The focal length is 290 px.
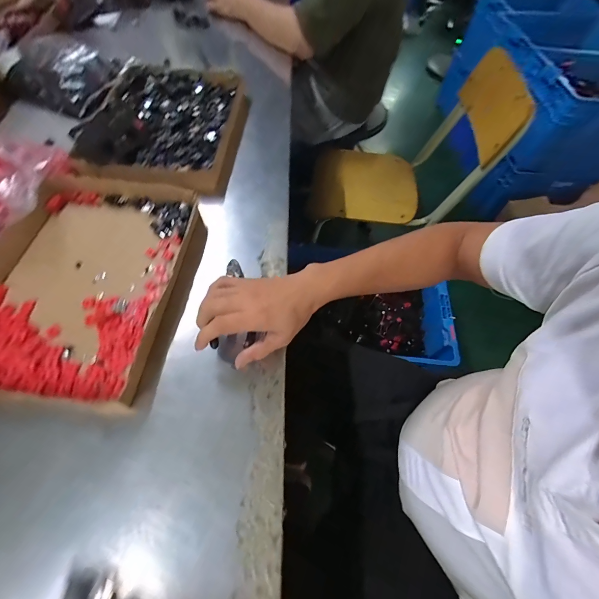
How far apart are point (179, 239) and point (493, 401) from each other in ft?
1.45

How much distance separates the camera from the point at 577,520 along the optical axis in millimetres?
187

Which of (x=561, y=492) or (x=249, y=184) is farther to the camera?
(x=249, y=184)

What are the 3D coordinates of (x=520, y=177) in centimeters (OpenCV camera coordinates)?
(104.9, -58.2, 138.9)

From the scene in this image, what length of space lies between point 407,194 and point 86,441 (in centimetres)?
105.0

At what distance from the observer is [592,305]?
0.736ft

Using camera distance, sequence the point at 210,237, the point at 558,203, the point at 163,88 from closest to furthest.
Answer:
the point at 210,237
the point at 163,88
the point at 558,203

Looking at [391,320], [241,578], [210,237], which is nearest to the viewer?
[241,578]

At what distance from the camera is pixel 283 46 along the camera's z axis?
73.4 cm

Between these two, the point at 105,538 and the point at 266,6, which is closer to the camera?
the point at 105,538

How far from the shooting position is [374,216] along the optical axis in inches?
41.92

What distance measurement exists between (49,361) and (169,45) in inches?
61.38

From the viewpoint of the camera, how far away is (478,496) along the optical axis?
292mm

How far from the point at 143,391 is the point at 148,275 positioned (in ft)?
0.51

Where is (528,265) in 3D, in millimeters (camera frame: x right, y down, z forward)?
(225, -34, 287)

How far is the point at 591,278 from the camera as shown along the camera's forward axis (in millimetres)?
227

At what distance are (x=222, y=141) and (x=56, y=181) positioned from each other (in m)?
0.27

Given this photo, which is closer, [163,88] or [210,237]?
[210,237]

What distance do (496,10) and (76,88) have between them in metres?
1.97

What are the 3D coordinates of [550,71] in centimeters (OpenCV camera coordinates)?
(104.7, -95.1, 121.7)

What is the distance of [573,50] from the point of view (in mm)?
1204

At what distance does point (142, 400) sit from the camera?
326 millimetres

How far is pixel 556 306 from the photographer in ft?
0.83
